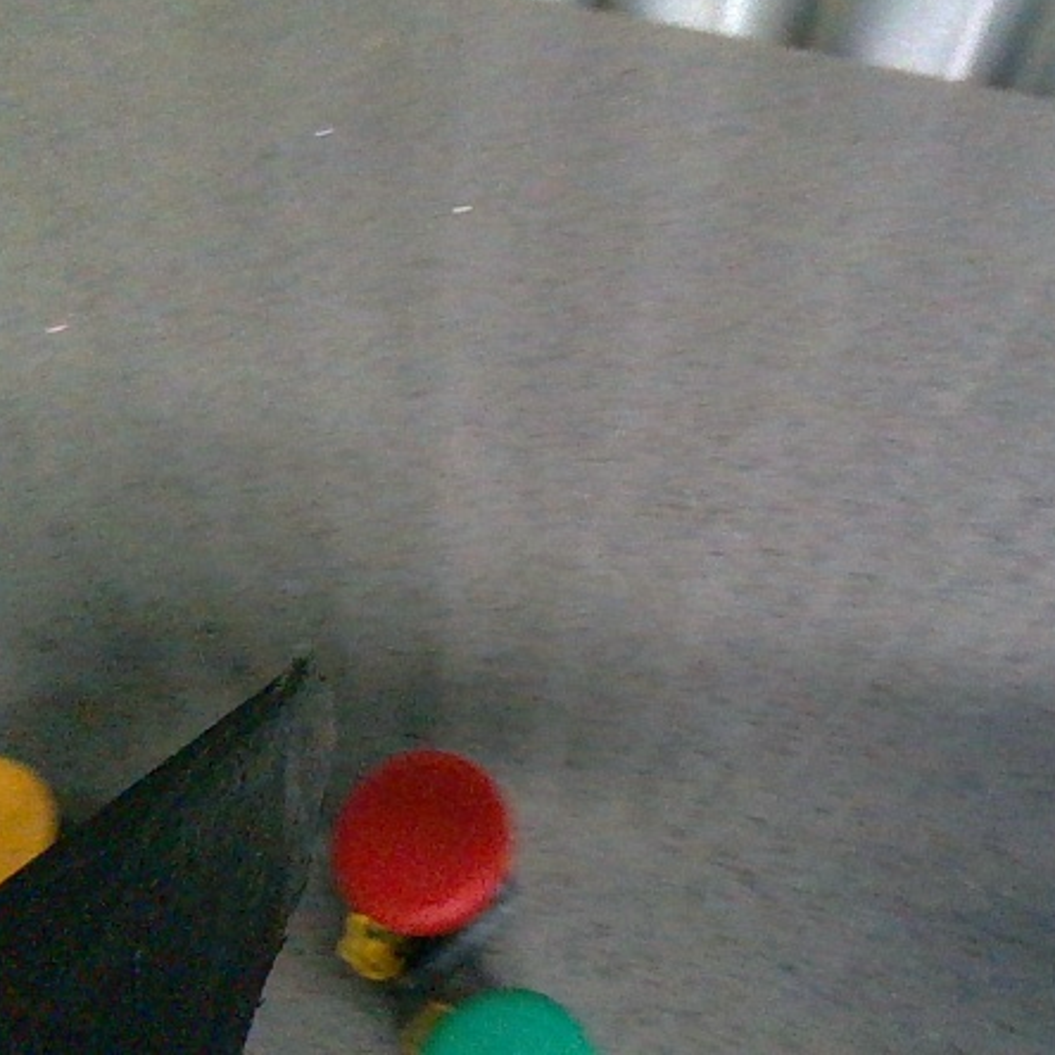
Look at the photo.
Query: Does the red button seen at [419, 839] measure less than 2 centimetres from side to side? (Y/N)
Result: N
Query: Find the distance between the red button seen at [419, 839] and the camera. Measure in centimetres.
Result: 19.5
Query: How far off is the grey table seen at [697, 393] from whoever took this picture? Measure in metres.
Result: 0.383
